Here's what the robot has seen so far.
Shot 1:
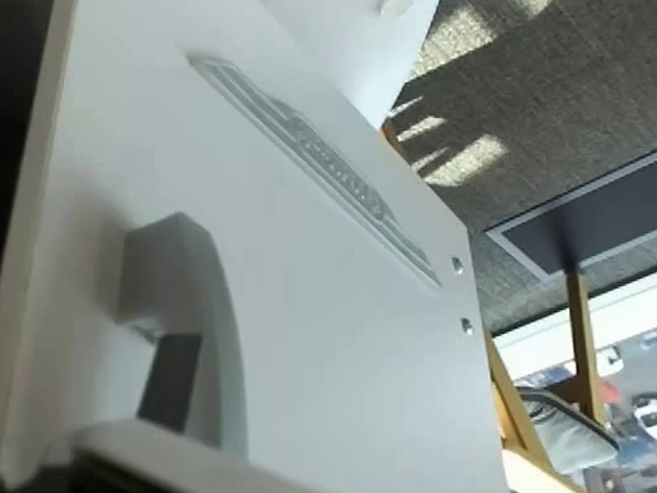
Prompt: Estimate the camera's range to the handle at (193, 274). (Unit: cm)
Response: 20 cm

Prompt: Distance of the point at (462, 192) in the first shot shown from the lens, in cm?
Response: 157 cm

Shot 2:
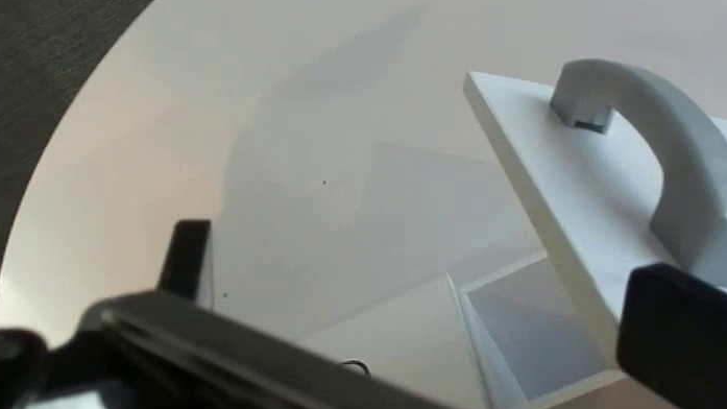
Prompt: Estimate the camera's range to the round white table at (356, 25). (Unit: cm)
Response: 47 cm

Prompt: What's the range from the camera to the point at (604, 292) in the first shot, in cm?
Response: 184 cm

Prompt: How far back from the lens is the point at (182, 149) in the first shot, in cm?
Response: 25 cm

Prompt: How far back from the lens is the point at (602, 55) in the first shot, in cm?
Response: 133 cm

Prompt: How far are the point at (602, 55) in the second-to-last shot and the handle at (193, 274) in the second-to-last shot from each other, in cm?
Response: 124 cm

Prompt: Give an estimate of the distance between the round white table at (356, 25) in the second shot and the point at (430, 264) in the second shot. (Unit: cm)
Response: 18 cm

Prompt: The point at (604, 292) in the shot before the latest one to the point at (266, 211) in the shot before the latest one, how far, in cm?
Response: 166 cm

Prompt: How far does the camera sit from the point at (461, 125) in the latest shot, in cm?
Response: 50 cm

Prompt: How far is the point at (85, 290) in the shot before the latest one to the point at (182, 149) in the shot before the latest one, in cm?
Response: 6 cm

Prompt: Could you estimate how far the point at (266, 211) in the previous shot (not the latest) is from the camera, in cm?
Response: 27 cm

